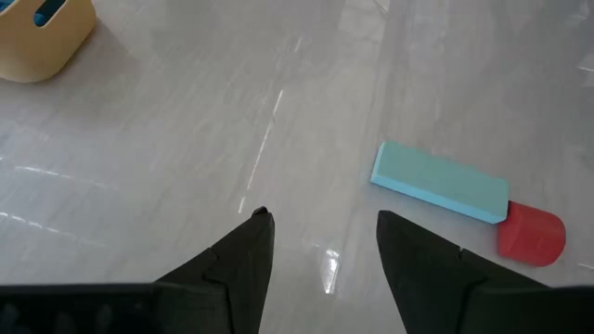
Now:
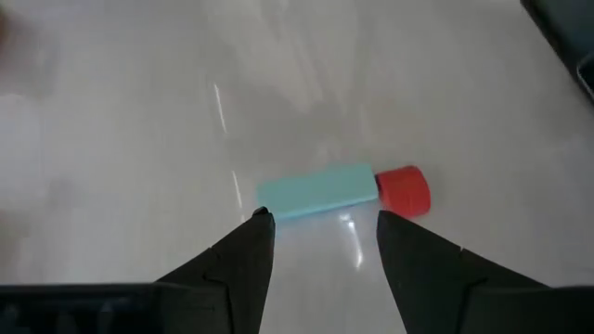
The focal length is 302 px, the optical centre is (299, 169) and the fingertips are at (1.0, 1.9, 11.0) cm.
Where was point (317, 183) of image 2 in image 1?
[445, 173]
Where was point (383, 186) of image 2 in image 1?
[515, 215]
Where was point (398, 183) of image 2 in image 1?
[532, 222]
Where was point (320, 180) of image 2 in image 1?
[449, 172]
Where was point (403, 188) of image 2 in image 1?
[535, 230]
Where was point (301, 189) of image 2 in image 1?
[425, 169]
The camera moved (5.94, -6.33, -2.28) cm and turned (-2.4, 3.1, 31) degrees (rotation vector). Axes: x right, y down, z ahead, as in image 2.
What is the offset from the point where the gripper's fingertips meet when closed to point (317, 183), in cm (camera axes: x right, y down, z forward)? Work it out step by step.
Same point in image 1: (445, 173)
Lens distortion: small
Corrected for the turn = (445, 173) rotated by (2.4, -3.1, -31) degrees = (405, 91)
Parallax in y = 91 − 183 = -92 px
Pixels from centre = 91 − 169 = -78 px
Depth = (focal length × move down − pixels from centre × move ahead) / parallax = (302 × (-6.33) − (-78) × (-2.28)) / (-92) = (-1911.66 − 177.84) / (-92) = -2089.5 / (-92) = 22.7 cm
Right of the camera = (x − centre x) × depth / focal length = (317 − 299) × 22.7 / 302 = 1.4 cm
Down from the camera = (y − centre y) × depth / focal length = (183 − 169) × 22.7 / 302 = 1.1 cm
From the fingertips = (right, down, depth) − fingertips = (1.4, 1.1, 22.7) − (1.0, 1.9, 11.0) = (0.4, -0.8, 11.7) cm
Between the fingers? no
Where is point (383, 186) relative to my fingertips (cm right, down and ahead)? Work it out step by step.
Same point in image 1: (515, 215)
Lens distortion: small
Corrected for the turn = (515, 215) rotated by (2.4, -3.1, -31) degrees = (482, 92)
Parallax in x = 482 − 383 = 99 px
Pixels from centre = 482 − 299 = 183 px
Depth = (focal length × move right − pixels from centre × move ahead) / parallax = (302 × 5.94 − 183 × (-2.28)) / 99 = (1793.88 − (-417.24)) / 99 = 2211.12 / 99 = 22.3 cm
Right of the camera = (x − centre x) × depth / focal length = (383 − 299) × 22.3 / 302 = 6.2 cm
Down from the camera = (y − centre y) × depth / focal length = (186 − 169) × 22.3 / 302 = 1.3 cm
From the fingertips = (right, down, depth) − fingertips = (6.2, 1.3, 22.3) − (1.0, 1.9, 11.0) = (5.2, -0.6, 11.3) cm
Between the fingers? no
